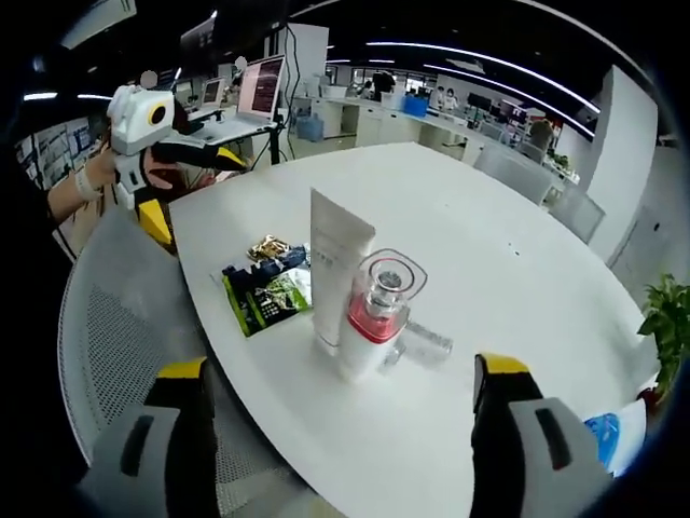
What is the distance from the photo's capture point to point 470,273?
1.212 feet

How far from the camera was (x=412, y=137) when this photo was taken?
245.1 cm

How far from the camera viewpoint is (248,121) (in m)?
0.643

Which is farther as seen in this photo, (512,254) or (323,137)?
(323,137)

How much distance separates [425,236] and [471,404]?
0.323 meters

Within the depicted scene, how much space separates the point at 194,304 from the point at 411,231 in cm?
41.4

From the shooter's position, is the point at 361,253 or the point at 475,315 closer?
the point at 361,253

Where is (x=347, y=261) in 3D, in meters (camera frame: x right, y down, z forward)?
(0.003, 0.002, 0.149)

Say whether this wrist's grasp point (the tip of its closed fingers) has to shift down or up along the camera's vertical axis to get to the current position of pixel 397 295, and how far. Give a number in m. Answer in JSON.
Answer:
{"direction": "up", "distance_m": 0.035}

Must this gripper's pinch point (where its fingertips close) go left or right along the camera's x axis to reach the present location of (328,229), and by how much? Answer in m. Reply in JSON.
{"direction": "left", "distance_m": 0.021}

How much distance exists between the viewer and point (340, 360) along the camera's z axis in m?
0.220

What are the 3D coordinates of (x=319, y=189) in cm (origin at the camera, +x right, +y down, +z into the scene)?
(-5.8, -17.4, 55.1)

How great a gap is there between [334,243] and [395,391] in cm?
18.6

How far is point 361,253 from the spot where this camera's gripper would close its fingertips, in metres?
0.060

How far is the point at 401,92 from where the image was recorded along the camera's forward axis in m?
2.240

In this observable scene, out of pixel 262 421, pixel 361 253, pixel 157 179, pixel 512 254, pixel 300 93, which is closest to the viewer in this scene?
pixel 361 253

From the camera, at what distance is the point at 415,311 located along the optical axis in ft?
1.003

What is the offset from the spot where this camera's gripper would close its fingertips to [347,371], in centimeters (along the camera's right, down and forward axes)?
(-0.6, 6.0, 8.4)

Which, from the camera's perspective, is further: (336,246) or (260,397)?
(260,397)

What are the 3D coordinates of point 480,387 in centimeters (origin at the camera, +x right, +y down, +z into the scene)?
(6.0, 5.7, 7.4)

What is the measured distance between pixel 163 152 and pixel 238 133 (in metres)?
0.429

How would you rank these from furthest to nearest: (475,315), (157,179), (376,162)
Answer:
(376,162) > (475,315) > (157,179)

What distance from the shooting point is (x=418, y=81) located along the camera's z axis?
13.070 feet

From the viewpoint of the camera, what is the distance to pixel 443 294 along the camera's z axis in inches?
13.06

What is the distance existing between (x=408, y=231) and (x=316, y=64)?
4863 millimetres

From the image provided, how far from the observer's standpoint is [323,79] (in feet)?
9.883

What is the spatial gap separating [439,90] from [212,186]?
5.674 metres
